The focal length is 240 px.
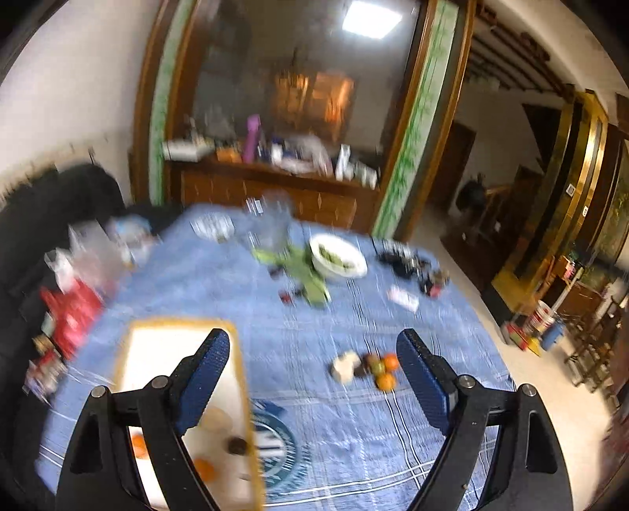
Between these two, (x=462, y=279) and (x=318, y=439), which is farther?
(x=462, y=279)

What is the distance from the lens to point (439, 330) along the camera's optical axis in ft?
1.687

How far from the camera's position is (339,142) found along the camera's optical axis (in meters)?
1.228

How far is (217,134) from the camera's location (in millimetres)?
1200

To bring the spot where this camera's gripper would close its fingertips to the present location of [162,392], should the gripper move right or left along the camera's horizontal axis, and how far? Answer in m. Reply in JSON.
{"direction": "left", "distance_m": 0.051}

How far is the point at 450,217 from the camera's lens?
13.478 ft

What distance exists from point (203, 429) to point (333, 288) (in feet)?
1.340

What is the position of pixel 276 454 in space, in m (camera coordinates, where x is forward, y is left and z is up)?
(0.243, 0.049, -0.249)

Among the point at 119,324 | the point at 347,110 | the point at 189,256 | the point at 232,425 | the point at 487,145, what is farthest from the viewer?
the point at 487,145

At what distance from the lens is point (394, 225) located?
1511 mm

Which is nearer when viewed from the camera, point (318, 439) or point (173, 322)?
point (318, 439)

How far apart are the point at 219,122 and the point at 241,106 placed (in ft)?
0.538

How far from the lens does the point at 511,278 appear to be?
1.831 meters

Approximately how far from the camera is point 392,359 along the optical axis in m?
0.390

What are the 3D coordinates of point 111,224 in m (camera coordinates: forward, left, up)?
(0.794, 0.910, 0.180)

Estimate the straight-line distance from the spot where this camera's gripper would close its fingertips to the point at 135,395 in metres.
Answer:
0.096

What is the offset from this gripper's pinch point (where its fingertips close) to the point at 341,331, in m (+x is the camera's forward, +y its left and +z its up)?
(0.322, -0.056, -0.095)

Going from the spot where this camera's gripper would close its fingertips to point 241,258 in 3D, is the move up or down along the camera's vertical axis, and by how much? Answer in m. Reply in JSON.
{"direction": "up", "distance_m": 0.050}

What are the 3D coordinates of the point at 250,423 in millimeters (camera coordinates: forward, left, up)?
(238, 76, -191)

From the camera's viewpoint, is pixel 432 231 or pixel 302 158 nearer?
pixel 302 158

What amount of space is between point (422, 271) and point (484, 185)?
3.441 m

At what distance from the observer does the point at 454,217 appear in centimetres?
402.0

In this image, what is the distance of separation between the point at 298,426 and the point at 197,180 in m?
1.260

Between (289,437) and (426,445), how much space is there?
0.219 metres

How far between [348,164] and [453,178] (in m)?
3.956

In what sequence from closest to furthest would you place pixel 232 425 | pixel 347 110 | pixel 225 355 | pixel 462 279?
pixel 225 355 < pixel 232 425 < pixel 347 110 < pixel 462 279

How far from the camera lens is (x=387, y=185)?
1220 millimetres
